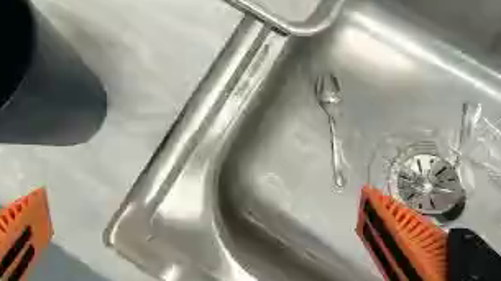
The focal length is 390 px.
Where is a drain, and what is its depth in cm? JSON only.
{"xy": [424, 179], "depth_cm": 54.5}
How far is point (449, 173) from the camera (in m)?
0.544
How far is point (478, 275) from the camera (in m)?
0.114
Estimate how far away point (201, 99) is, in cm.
35.7
